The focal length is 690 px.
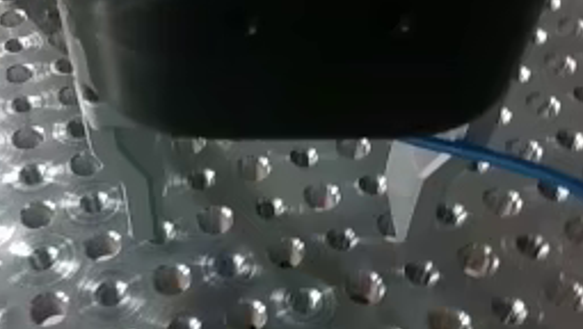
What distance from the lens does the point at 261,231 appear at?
170 millimetres

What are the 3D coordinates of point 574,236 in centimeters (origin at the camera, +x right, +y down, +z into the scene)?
(6.8, 1.8, 17.4)

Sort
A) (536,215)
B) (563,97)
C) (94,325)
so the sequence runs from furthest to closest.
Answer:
1. (563,97)
2. (536,215)
3. (94,325)

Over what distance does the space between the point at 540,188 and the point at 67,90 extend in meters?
0.134

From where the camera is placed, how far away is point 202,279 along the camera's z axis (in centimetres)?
16.0

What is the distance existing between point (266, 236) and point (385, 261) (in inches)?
1.13

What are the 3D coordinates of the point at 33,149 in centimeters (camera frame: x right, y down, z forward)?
(-7.1, -0.4, 18.5)

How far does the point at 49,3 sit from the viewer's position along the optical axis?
0.754 feet

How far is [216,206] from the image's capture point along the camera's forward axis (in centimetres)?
17.5

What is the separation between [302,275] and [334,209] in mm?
22

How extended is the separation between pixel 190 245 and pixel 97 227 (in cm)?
2.4

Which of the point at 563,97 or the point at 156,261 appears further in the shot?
the point at 563,97

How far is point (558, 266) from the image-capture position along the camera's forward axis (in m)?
0.168

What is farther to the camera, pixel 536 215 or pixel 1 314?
pixel 536 215

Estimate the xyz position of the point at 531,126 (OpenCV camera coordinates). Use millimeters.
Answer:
(65, -10, 199)

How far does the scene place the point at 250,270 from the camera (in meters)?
0.162

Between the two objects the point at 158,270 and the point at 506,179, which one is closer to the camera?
the point at 158,270

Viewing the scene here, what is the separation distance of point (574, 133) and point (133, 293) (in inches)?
4.96

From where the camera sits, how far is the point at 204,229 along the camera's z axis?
0.171 m

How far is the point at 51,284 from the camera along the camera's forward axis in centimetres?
15.7

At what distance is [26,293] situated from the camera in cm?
15.5

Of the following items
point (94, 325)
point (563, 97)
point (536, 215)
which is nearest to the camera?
point (94, 325)
